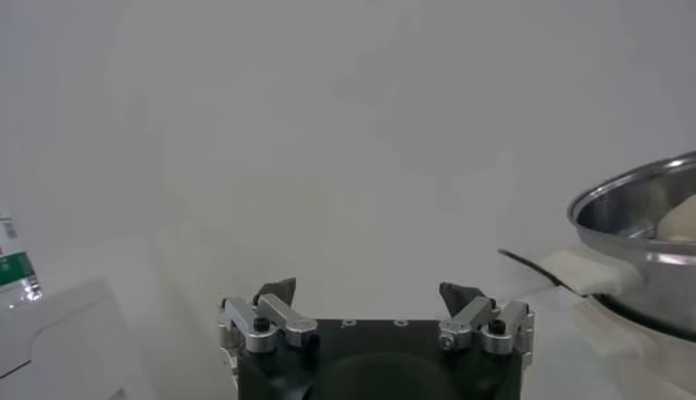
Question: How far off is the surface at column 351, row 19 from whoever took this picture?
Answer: 24in

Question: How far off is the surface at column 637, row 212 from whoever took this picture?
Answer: 16in

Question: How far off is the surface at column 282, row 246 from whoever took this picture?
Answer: 28in

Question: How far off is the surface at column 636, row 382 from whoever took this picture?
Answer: 12in

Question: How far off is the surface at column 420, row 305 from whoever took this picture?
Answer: 27in

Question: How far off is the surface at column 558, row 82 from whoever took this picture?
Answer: 24in

